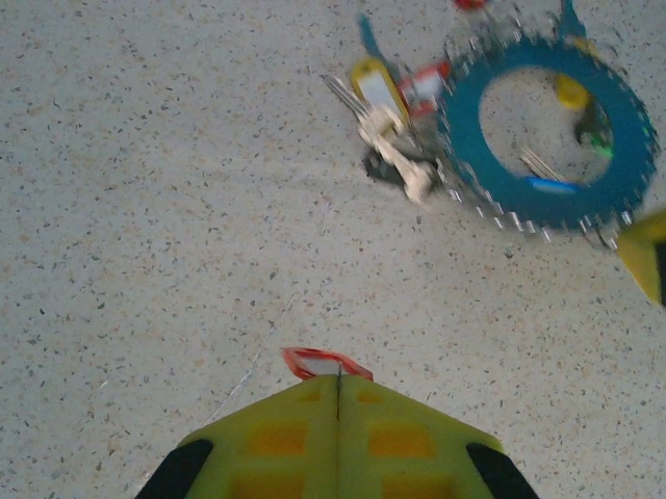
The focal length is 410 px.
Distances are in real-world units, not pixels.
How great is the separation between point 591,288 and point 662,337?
0.207 ft

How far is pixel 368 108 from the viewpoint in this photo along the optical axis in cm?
24.8

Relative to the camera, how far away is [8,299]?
206mm

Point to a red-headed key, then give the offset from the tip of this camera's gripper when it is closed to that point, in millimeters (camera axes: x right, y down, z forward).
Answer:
(424,80), offset (55, -138, 156)

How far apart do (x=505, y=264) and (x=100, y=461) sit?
256 millimetres

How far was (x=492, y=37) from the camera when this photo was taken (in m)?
0.268

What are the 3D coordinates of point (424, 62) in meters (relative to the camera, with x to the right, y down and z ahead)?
(0.059, -0.120, 0.259)

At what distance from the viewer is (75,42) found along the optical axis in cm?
22.3

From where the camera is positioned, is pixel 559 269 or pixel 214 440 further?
pixel 559 269

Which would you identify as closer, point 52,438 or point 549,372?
point 52,438

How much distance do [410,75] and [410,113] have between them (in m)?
0.030

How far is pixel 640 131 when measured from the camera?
0.836ft

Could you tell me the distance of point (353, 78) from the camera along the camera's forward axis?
9.83 inches

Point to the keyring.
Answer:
[470,146]

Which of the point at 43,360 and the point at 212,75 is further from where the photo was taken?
the point at 212,75

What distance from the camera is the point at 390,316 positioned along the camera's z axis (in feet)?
0.792

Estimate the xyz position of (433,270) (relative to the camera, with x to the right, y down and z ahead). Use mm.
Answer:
(62, 13, 249)

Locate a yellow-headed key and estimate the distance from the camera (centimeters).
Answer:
[376, 85], 24.9 centimeters

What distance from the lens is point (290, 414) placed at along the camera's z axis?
2.82 inches

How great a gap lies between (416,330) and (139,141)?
0.193 m
